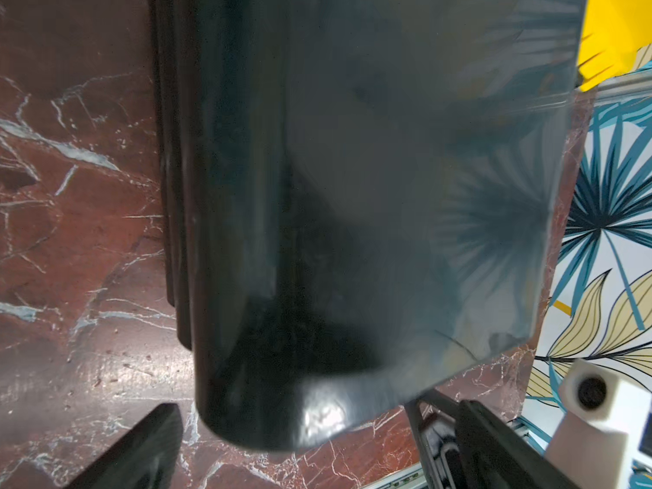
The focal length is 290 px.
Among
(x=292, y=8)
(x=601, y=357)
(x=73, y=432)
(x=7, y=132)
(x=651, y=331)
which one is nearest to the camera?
(x=292, y=8)

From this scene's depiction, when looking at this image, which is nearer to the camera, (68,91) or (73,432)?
(68,91)

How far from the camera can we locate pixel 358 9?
0.281ft

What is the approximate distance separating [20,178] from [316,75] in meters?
0.208

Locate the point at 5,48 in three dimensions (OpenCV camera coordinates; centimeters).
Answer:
(-18.5, -10.6, 16.3)

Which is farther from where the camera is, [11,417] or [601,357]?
[601,357]

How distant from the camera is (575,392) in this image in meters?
0.187

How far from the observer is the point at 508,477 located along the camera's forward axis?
0.072 meters

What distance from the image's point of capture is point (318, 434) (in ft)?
0.303

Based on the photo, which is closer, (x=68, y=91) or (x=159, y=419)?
(x=159, y=419)

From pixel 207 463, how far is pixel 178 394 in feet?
0.254

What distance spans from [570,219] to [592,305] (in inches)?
7.23

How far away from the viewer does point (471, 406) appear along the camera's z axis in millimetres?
89

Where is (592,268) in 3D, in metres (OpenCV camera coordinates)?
(0.578, 0.049, 0.648)

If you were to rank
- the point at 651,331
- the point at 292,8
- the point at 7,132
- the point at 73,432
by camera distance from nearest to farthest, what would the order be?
the point at 292,8, the point at 7,132, the point at 73,432, the point at 651,331

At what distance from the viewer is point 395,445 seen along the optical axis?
42.7cm

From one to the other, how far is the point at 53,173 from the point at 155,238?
2.74 inches

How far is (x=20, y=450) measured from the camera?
0.191 m

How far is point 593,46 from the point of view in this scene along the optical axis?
24.2cm

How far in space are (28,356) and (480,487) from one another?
0.265 m

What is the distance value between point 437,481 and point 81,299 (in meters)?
0.251

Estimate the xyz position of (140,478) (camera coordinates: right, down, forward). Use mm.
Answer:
(-49, 58, 73)

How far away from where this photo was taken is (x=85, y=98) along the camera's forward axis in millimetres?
185
